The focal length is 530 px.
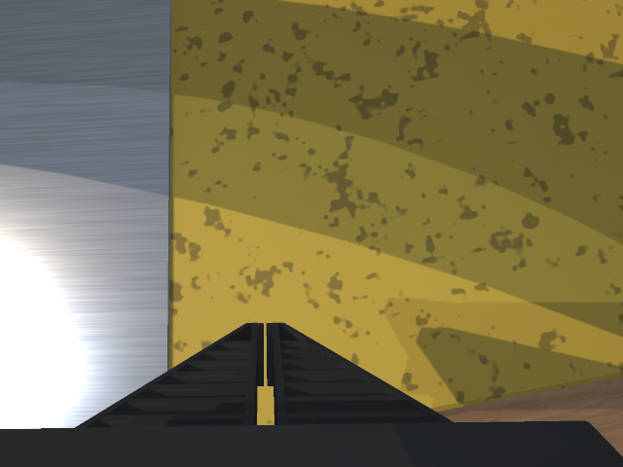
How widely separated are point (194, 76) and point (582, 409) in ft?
3.288

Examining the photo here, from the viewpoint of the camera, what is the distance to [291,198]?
0.209 metres

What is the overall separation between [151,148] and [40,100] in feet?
0.175

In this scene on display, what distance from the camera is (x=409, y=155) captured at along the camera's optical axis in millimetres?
211

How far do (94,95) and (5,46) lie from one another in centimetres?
4.8

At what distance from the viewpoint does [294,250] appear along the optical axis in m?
0.205

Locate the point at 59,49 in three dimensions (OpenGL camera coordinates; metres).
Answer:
(-0.107, 0.079, -0.218)

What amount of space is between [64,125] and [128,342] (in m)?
0.094

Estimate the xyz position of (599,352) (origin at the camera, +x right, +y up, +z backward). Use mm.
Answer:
(103, -43, -198)

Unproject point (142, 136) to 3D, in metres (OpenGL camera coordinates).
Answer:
(-0.069, 0.040, -0.211)

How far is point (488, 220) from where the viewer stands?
0.677 ft

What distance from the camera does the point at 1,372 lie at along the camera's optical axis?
7.75 inches

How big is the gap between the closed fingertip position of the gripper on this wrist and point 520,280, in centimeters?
11.2

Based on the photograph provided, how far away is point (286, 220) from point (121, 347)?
3.17 inches

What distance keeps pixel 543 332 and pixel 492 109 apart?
0.087 m

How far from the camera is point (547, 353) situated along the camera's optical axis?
0.198 metres

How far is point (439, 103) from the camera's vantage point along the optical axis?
214mm

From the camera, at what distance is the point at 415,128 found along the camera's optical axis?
0.697 feet

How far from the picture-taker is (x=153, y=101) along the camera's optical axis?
0.701 feet
